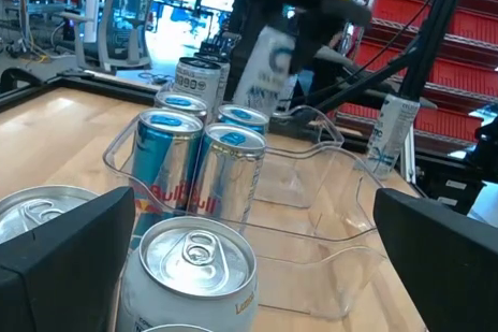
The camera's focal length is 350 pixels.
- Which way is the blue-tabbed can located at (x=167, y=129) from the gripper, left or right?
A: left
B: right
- A
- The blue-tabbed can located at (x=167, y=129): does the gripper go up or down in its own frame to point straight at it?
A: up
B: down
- B
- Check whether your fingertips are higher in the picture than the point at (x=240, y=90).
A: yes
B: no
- B
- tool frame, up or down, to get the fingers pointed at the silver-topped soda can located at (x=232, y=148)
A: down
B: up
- A
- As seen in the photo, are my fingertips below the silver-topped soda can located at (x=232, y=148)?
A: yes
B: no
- A
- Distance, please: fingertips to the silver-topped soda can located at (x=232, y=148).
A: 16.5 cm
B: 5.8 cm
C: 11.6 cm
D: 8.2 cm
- A
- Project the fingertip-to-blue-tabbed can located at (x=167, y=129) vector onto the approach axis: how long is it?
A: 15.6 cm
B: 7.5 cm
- A
